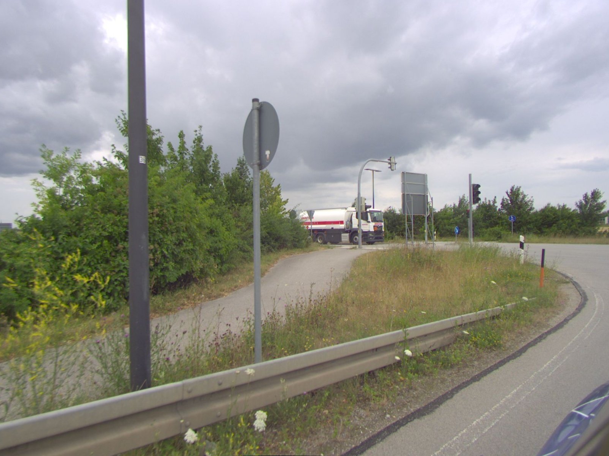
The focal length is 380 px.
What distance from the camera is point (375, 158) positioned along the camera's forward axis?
2669 centimetres

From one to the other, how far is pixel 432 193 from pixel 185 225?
13835 mm

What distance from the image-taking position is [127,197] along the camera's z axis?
288 inches

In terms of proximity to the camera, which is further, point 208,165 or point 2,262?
point 208,165

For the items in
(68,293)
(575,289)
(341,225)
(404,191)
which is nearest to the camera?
(68,293)

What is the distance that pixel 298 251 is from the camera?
71.3 feet

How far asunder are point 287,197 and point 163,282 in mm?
19733

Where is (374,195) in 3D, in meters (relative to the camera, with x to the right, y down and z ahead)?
(6.55, -2.98, 36.08)

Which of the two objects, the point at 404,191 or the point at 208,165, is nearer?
the point at 208,165

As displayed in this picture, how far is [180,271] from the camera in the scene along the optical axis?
818 centimetres

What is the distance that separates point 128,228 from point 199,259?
7.51 ft

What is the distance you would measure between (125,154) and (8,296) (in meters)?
5.40

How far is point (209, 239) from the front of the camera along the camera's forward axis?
33.1ft

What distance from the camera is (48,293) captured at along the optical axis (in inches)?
232

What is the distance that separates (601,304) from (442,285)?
285 cm

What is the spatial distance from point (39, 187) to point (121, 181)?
189cm

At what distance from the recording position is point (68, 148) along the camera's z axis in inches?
343

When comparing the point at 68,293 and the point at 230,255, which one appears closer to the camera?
the point at 68,293

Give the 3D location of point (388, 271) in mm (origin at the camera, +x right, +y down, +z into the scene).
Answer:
(2289, 1152, 10531)

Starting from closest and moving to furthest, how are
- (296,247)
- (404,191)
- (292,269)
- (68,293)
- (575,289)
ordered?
1. (68,293)
2. (575,289)
3. (292,269)
4. (404,191)
5. (296,247)

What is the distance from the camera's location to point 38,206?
809 cm

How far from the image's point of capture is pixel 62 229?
21.1ft

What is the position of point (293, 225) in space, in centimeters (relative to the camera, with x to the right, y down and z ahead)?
(-69, -12, 2317)
